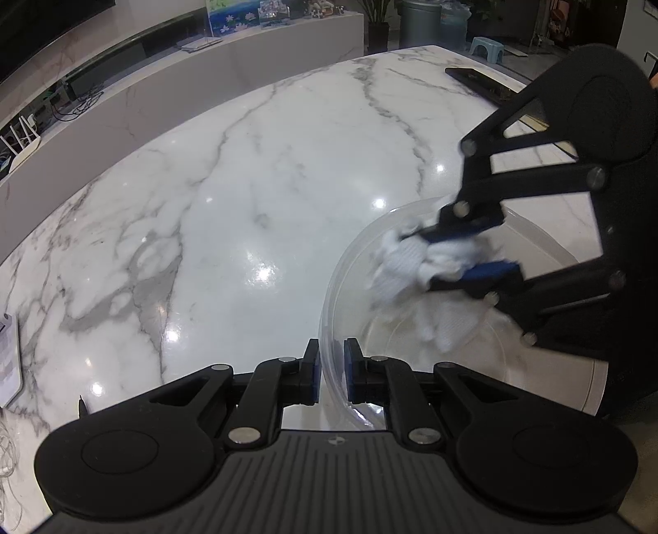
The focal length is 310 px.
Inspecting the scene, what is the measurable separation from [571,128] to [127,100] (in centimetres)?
136.5

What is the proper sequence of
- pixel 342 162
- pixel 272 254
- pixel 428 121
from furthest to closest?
pixel 428 121 → pixel 342 162 → pixel 272 254

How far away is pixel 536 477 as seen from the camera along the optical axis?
0.128 feet

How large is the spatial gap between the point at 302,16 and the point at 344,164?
1.46 m

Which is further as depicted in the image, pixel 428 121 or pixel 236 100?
pixel 236 100

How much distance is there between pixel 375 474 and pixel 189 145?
413mm

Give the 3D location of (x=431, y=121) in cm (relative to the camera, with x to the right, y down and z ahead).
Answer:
(12.6, -20.0, 35.4)

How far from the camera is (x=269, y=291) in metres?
0.23

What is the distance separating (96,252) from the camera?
258 millimetres

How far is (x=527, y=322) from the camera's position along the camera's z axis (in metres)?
0.15

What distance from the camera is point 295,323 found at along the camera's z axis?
0.21 m

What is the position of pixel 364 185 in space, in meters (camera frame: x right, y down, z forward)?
(0.029, -0.085, 0.287)

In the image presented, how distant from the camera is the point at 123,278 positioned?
23.9cm

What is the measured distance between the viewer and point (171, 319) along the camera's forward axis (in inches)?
8.57

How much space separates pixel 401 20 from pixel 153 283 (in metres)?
1.95

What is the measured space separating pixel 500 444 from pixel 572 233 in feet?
1.00

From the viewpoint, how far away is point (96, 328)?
212 millimetres

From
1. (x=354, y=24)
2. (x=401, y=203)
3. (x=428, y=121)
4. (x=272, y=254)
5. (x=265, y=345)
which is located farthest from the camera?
(x=354, y=24)

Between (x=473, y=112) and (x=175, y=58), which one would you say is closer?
(x=473, y=112)

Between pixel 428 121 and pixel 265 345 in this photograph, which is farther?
pixel 428 121

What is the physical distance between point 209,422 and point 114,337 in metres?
0.21

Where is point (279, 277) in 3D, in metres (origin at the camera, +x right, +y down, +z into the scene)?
(-0.042, 0.003, 0.235)

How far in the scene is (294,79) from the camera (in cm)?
43.8
